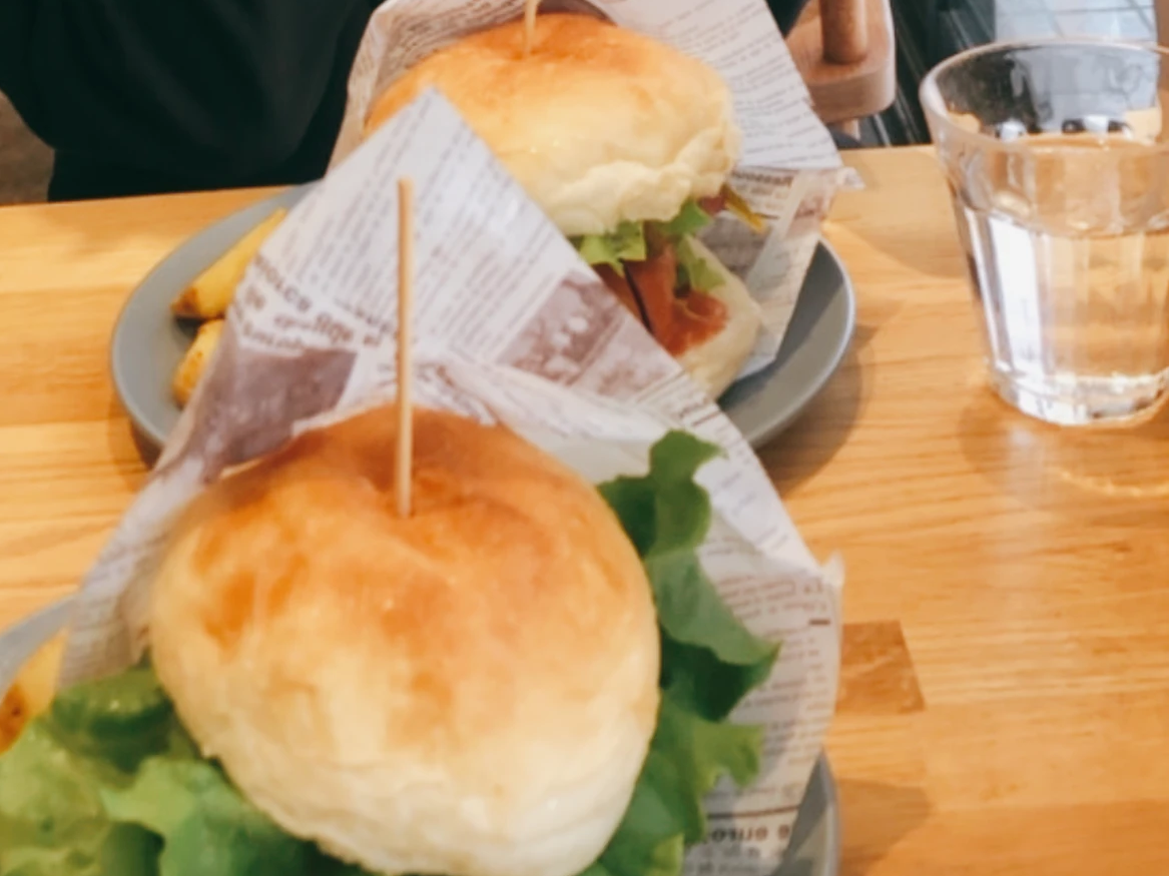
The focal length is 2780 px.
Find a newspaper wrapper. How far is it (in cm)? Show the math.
Position in the image: (505, 375)
Opposite edges: (261, 253), (832, 696)
Size in pixels = sqrt((832 - 261)^2 + (696 - 253)^2) = 723 px
Actual size ≈ 16.9 cm
Depth = focal length * actual size / size in pixels = 2780 * 16.9 / 723 = 65.0 cm
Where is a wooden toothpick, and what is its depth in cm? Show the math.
Position in the image: (406, 346)
Opposite edges: (403, 513), (406, 179)
Size in pixels = sqrt((406 - 403)^2 + (513 - 179)^2) = 334 px
Actual size ≈ 7.3 cm
Depth = focal length * actual size / size in pixels = 2780 * 7.3 / 334 = 60.8 cm
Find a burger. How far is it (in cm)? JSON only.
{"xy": [377, 755], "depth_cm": 58.5}
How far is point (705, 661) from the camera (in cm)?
64.3
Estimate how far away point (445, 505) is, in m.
0.624
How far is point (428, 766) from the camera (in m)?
0.584
